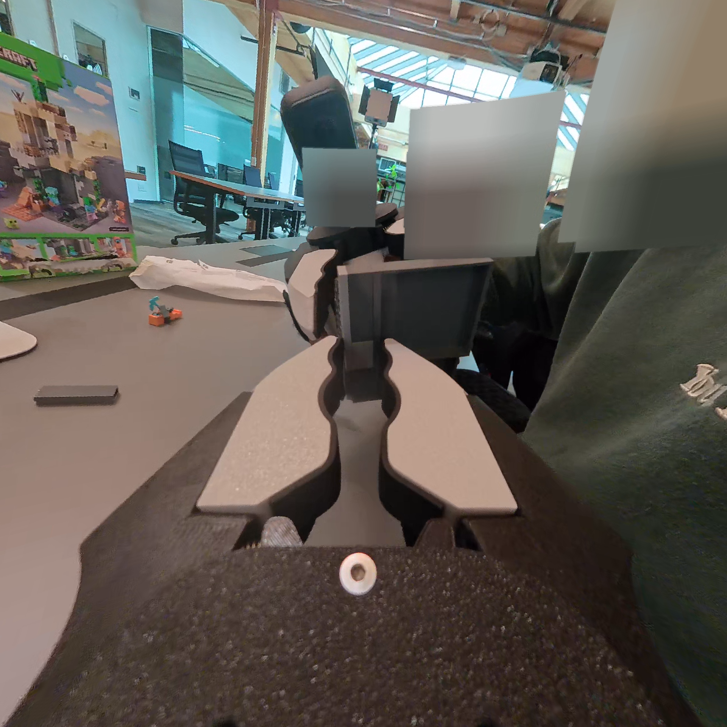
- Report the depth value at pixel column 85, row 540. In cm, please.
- 16.4 centimeters
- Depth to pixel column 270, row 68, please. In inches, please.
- 168.7 inches
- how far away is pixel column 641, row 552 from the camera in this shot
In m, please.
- 0.143 meters
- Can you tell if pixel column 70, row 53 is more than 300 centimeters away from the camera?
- yes
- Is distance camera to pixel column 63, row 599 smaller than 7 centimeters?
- no
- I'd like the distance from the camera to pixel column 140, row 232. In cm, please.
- 353.0 centimeters
